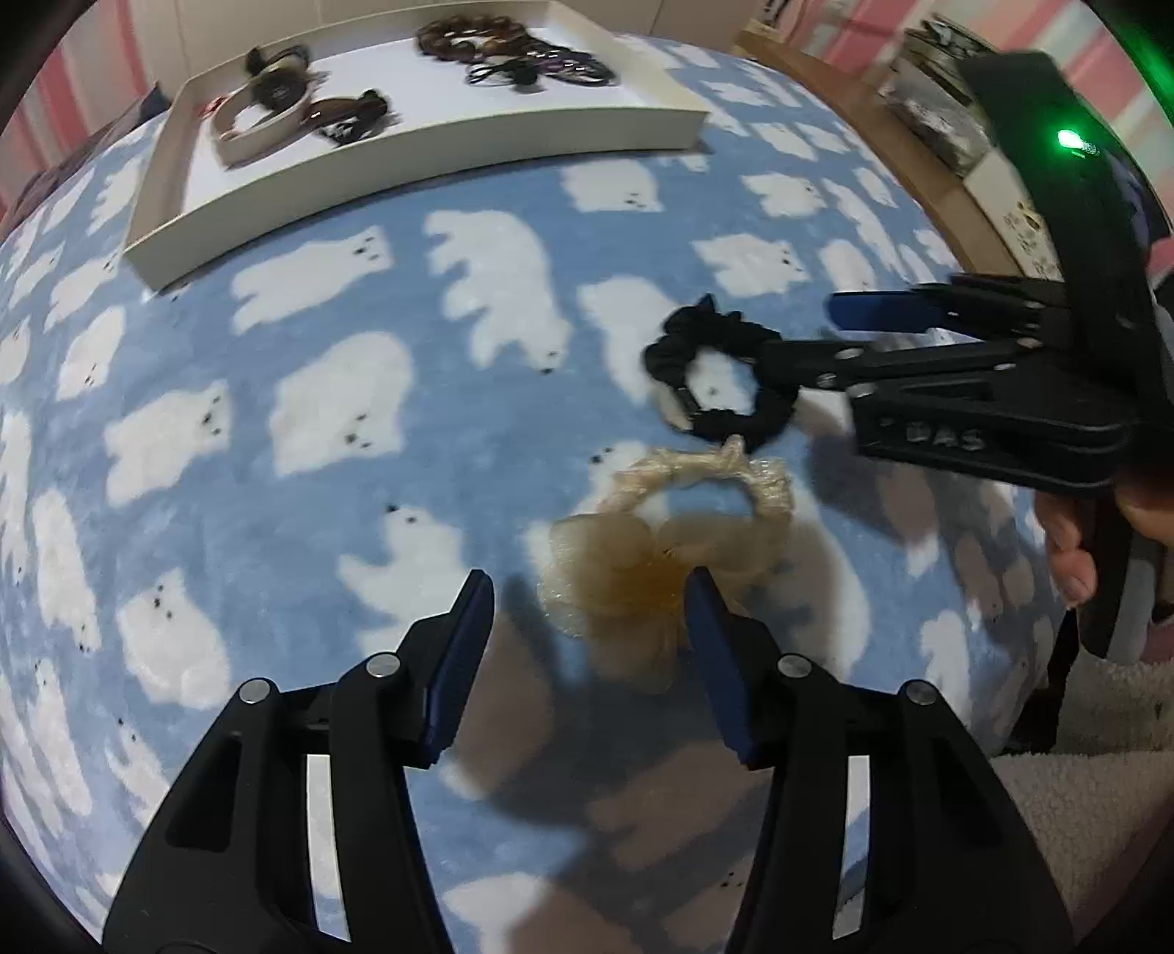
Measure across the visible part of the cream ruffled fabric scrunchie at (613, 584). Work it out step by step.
Physical size ~ 8.2 cm
Edges: (582, 637), (745, 455)
Size in pixels = sqrt((745 - 582)**2 + (637 - 455)**2) = 244 px
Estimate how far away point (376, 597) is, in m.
0.131
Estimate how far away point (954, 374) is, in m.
0.094
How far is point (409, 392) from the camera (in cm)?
15.2
